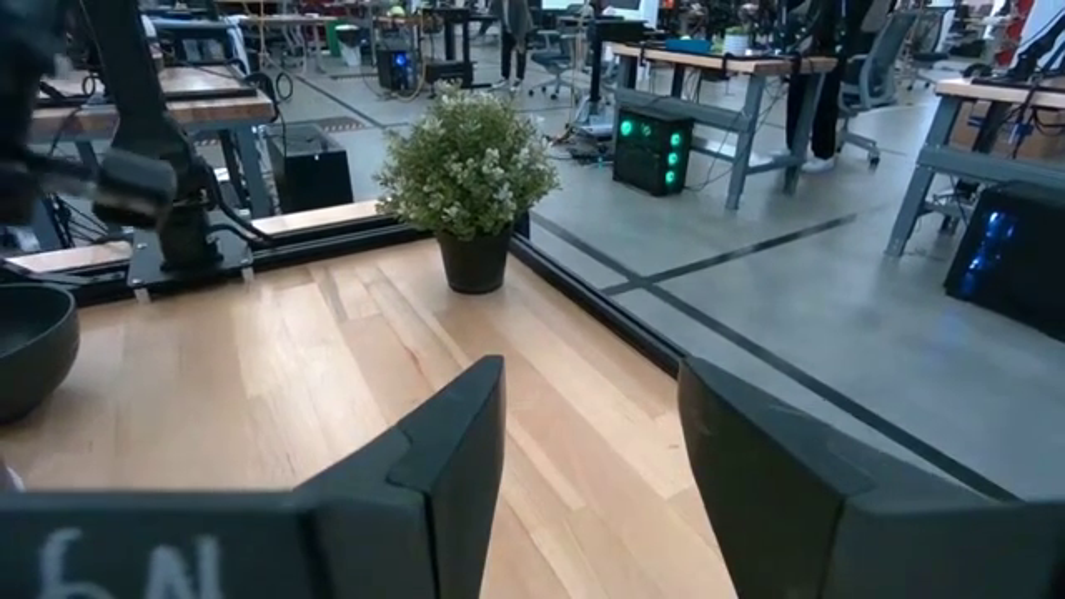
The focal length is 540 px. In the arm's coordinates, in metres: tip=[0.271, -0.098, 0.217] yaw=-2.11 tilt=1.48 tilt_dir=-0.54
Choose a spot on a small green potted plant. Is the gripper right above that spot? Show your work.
Small green potted plant: pixel (468, 173)
Going straight down, the gripper lands: below the image
Error right in the image ≈ -0.069 m
Error up in the image ≈ 0.431 m
Image right, in the arm's axes = (cos(yaw), sin(yaw)) = (cos(-2.11), sin(-2.11)) = (-0.513, -0.858)
Image up, in the arm's axes = (-sin(yaw), cos(yaw)) = (0.858, -0.513)
Move = error right × image right + error up × image up = -0.069 × (-0.513, -0.858) + 0.431 × (0.858, -0.513) = (0.405, -0.162) m
Target = tip + move = (0.271, -0.098) + (0.405, -0.162) = (0.676, -0.260) m
Distance to move = √(0.405² + (-0.162)²) = 0.436 m
Lined up (within 0.02 m)? 0.436 ≥ 0.02, so no
